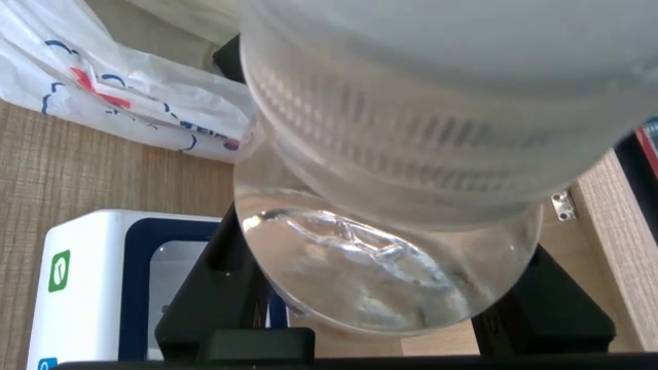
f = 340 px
Of the spot at pixel 58,308 and the spot at pixel 93,197, the one nearer the lens is the spot at pixel 58,308.
The spot at pixel 46,297 is at a depth of 0.163 m.
From the scanner at 113,288 to the spot at pixel 116,91 it is 0.107 m.
Given the spot at pixel 101,208 and the scanner at 113,288, the farther one from the lens is the spot at pixel 101,208.
Looking at the spot at pixel 116,91 and the spot at pixel 64,340, what sits nearer the lens is the spot at pixel 64,340.
From where the picture was taken, the spot at pixel 171,207 is about 0.246 m away.
As the crow flies, the spot at pixel 64,340 to the spot at pixel 58,308 is 0.017 m.
